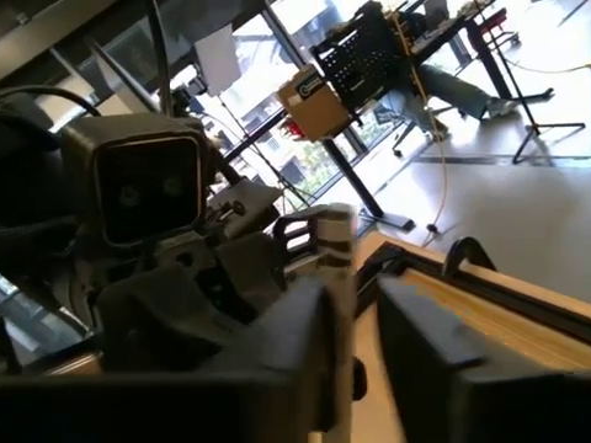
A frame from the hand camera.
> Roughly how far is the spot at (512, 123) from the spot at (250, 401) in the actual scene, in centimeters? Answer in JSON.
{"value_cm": 314.4}
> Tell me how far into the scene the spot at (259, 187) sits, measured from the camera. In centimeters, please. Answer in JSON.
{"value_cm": 116.1}
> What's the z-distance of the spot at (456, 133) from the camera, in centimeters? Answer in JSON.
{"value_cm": 318.9}
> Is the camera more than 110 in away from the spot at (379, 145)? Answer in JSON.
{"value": true}
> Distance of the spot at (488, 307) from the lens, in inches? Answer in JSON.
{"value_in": 19.1}
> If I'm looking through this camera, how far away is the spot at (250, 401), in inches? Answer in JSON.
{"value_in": 1.5}
